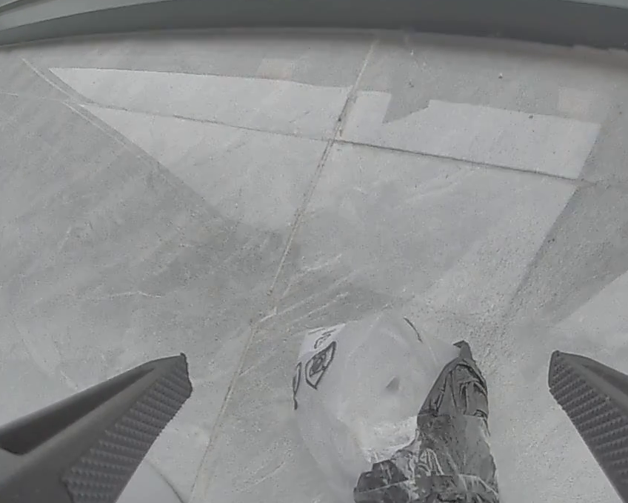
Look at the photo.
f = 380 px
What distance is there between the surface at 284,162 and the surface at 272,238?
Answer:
Looks like 60 millimeters.
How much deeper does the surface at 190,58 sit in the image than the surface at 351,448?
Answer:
About 232 millimeters.
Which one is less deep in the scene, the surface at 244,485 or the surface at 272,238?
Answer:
The surface at 244,485.
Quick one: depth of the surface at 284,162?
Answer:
Close to 285 millimeters.
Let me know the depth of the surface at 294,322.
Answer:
Looks like 244 millimeters.
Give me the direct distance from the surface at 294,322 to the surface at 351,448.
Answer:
Approximately 108 millimeters.
